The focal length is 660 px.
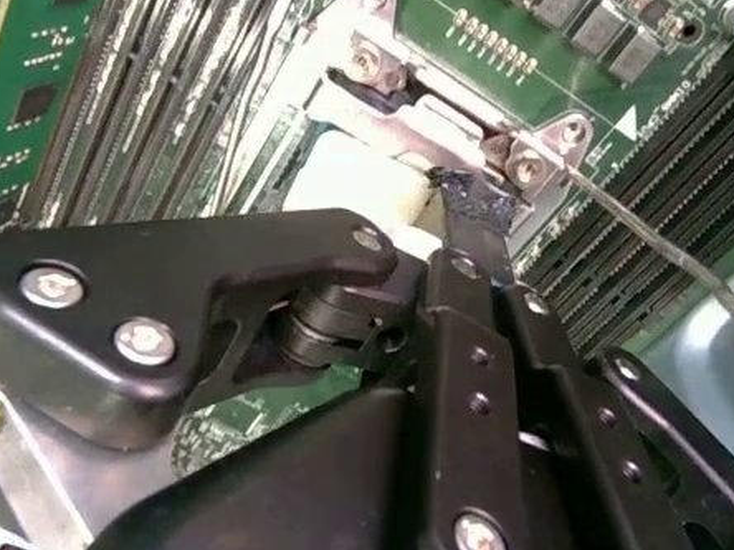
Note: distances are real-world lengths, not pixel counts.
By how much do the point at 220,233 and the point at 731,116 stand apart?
12.0 cm

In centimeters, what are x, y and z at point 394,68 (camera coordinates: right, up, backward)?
(0.6, 4.6, -14.5)

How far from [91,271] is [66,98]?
0.098 m

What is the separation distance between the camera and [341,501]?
69 mm

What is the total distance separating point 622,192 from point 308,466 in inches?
4.62

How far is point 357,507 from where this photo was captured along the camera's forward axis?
0.226ft

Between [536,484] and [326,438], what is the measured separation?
0.030 m

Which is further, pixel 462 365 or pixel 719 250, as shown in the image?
pixel 719 250

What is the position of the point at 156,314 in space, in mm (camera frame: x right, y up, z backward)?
(-24, -4, -76)

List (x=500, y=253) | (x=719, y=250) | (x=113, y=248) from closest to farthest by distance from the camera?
(x=113, y=248), (x=500, y=253), (x=719, y=250)

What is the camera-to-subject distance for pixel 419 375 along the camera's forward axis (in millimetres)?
89

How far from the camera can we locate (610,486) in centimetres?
7.8

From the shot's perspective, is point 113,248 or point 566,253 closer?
point 113,248

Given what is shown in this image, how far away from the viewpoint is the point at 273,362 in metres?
0.113

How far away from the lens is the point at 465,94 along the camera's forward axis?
0.148 meters

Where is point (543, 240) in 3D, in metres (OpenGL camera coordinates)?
(0.047, 0.009, -0.172)

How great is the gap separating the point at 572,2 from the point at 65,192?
0.430ft

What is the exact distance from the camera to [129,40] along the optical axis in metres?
0.149

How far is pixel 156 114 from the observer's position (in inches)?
6.29

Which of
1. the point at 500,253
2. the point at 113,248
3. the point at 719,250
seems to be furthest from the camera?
the point at 719,250

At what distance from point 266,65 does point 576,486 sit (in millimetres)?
113

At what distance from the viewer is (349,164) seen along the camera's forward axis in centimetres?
15.5

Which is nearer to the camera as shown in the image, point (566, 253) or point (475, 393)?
point (475, 393)
